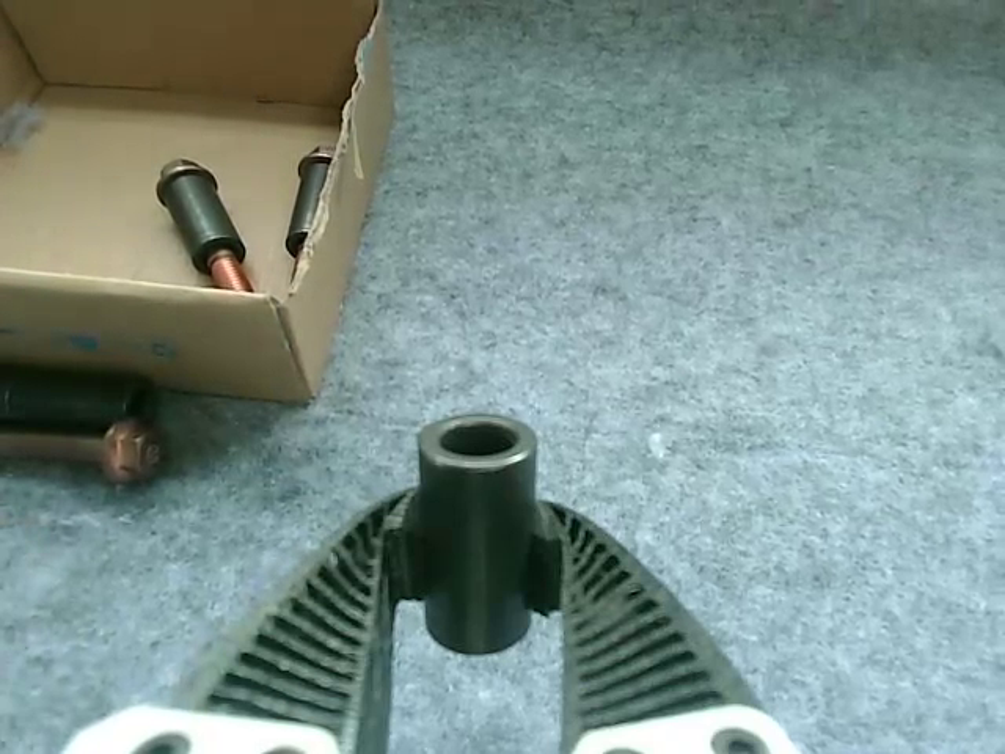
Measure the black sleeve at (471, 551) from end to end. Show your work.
True span ≈ 3.8 cm
Edge pixels: (471, 415), (471, 654)
Span in the image = 654 − 415 = 239 px
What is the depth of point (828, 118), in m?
0.312
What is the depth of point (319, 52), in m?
0.283
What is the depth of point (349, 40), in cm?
27.7
